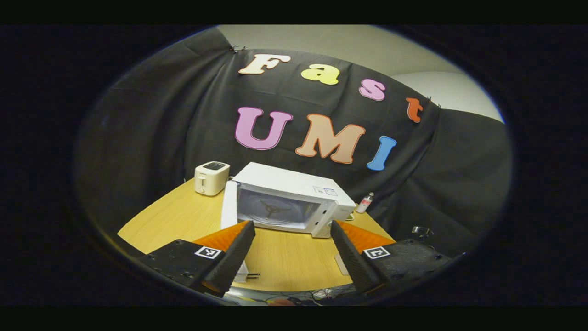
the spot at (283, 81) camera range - 70.4 centimetres.
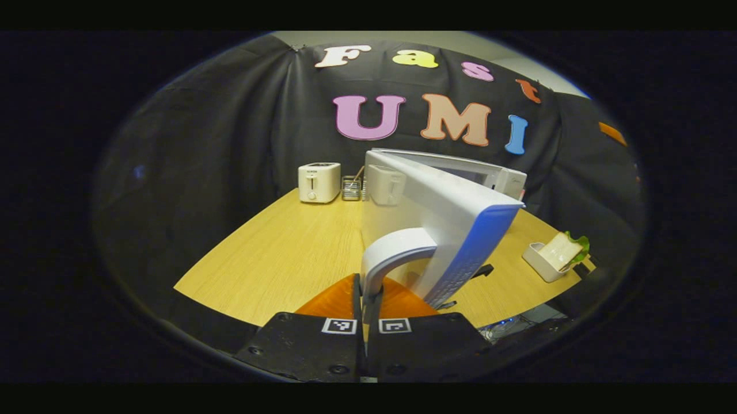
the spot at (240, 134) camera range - 57.7 centimetres.
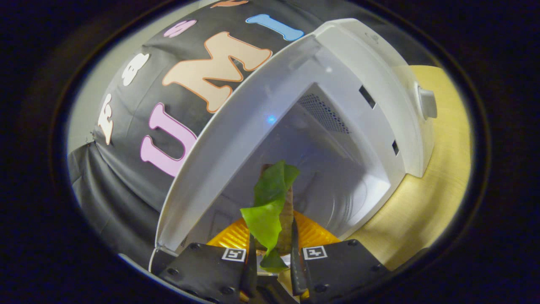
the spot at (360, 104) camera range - 8.3 centimetres.
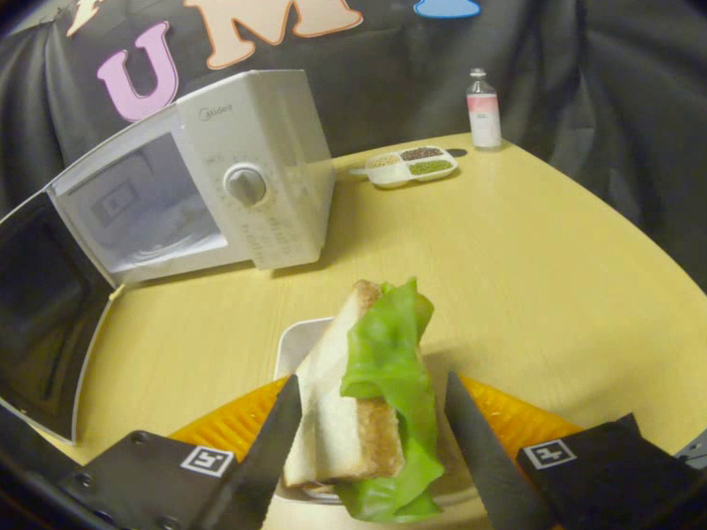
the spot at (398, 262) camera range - 31.9 centimetres.
